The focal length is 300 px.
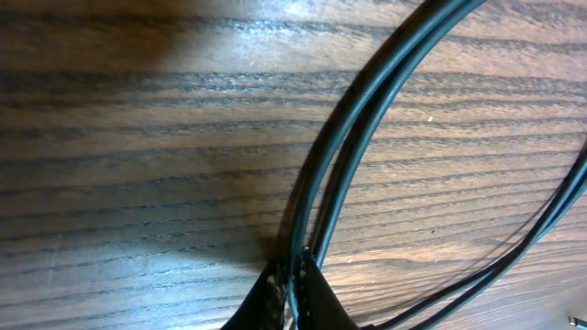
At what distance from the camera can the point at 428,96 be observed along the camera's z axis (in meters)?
0.079

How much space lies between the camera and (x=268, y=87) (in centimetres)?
6.2

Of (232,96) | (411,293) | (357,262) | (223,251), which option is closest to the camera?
(232,96)

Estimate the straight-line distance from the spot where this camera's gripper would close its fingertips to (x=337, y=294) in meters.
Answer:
0.038

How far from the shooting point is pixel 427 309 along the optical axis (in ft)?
0.566

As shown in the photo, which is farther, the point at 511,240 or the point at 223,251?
the point at 511,240

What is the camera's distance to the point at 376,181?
9.1cm

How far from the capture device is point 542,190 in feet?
0.450

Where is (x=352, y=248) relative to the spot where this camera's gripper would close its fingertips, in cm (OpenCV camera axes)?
(2.2, -0.4, 1.2)

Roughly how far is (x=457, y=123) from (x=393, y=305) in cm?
10.5

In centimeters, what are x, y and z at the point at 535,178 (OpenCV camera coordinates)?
(10.4, 0.5, 12.8)

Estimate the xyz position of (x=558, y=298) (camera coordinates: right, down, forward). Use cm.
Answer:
(26.1, 13.1, 29.2)

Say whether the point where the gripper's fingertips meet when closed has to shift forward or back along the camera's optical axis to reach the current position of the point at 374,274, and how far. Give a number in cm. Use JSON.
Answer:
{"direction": "forward", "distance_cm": 2.9}

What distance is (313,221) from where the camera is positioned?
0.090m

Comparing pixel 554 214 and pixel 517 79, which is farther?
pixel 554 214

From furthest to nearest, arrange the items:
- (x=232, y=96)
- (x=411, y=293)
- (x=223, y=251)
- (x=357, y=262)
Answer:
(x=411, y=293), (x=357, y=262), (x=223, y=251), (x=232, y=96)

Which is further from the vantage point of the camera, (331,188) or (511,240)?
(511,240)

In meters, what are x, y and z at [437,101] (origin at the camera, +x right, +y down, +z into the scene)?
(0.039, -0.018, 0.081)

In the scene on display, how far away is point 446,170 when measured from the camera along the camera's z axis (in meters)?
0.101

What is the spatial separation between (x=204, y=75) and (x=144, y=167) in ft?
0.076

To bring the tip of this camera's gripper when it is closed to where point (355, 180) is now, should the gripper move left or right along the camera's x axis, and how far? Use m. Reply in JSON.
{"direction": "right", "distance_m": 0.019}

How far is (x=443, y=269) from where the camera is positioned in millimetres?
148

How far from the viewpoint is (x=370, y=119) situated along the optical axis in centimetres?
7.3

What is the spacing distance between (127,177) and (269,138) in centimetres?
3.1

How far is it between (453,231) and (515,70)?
7.1 cm

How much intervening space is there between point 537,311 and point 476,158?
0.976 ft

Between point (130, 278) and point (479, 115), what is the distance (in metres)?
0.110
